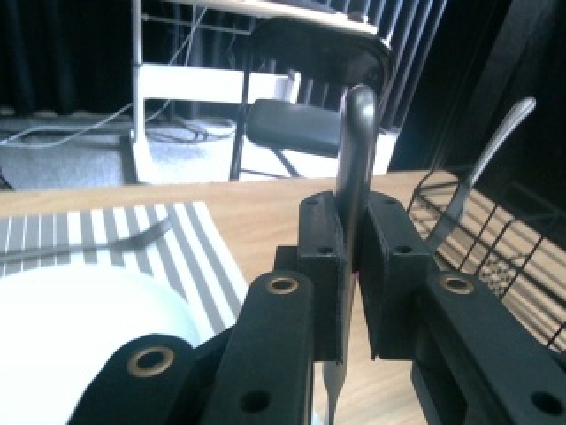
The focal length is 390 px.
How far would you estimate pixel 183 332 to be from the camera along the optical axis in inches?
12.57

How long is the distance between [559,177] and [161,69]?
1669mm

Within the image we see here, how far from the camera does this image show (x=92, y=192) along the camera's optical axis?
1.582 ft

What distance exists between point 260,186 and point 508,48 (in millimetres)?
1365

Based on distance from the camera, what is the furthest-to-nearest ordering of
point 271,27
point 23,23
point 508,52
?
point 23,23 → point 508,52 → point 271,27

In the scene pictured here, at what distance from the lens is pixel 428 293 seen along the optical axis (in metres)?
0.070

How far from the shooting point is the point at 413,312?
77 millimetres

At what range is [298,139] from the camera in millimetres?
1221

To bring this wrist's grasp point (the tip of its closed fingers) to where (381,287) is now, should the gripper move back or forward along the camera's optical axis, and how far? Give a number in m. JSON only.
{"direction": "back", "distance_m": 0.034}

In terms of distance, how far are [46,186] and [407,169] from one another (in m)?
1.463

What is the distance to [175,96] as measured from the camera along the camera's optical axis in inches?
73.37

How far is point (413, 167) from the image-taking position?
5.461 ft

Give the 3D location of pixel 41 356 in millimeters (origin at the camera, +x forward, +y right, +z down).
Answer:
(294, -177, 106)

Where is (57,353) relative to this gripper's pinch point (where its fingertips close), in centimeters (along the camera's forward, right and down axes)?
(18.6, -18.6, 9.8)

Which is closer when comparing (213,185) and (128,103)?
(213,185)

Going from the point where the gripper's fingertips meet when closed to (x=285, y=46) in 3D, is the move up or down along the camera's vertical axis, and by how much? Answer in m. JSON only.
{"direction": "up", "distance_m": 0.468}

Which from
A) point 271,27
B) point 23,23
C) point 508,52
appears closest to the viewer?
point 271,27

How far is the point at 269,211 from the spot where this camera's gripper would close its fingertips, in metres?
0.405

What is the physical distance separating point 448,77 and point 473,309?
1588mm

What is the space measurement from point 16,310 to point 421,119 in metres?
1.541

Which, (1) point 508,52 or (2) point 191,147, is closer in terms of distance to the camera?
(1) point 508,52

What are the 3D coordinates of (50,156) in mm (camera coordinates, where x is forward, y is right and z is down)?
(1699, -982, -237)

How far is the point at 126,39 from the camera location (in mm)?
1896

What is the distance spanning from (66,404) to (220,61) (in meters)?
1.995

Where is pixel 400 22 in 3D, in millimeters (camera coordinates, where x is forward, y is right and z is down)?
(2268, 714, -1151)

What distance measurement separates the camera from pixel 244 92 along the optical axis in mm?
1214

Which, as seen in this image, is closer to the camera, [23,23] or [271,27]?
[271,27]
